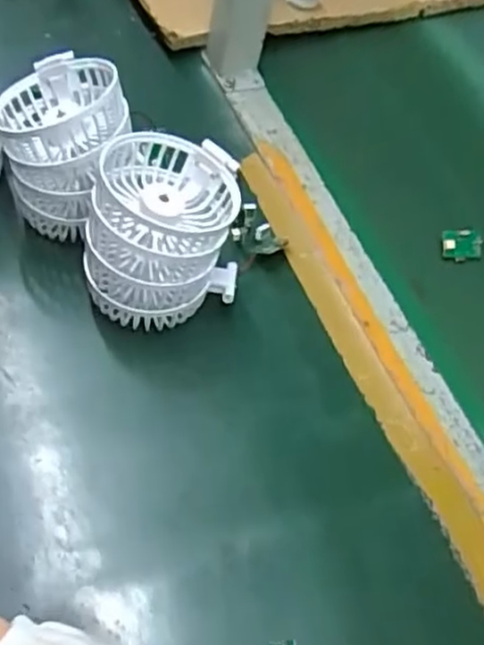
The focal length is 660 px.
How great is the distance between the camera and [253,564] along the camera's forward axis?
386 mm

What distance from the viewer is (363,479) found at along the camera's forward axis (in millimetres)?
427

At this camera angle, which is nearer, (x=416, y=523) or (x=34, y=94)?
(x=416, y=523)

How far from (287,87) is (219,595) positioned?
47.0 cm

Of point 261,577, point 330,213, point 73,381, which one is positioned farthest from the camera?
point 330,213

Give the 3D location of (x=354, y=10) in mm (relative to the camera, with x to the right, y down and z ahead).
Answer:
(105, -308, 722)

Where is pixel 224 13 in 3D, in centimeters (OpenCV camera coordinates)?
(-2.1, -27.5, 63.1)

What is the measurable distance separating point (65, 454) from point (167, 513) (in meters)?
0.075

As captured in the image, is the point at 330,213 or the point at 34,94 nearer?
the point at 34,94

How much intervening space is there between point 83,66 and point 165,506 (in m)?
0.310

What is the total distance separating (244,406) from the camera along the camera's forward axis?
448 mm

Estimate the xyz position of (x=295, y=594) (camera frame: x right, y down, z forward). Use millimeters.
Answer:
(29, 158, 381)

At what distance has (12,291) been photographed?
470 mm

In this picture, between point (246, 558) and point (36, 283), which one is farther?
point (36, 283)

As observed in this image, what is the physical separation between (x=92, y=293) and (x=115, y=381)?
67 mm

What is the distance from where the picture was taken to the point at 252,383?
458 millimetres

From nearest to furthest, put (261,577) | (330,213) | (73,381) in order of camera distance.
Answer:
1. (261,577)
2. (73,381)
3. (330,213)

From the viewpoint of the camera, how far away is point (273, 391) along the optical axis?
0.456 meters

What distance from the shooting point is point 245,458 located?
425mm

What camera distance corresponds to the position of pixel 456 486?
1.428 feet

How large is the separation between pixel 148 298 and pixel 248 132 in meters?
0.227

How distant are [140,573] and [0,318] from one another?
204 millimetres

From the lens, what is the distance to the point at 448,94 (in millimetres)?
677
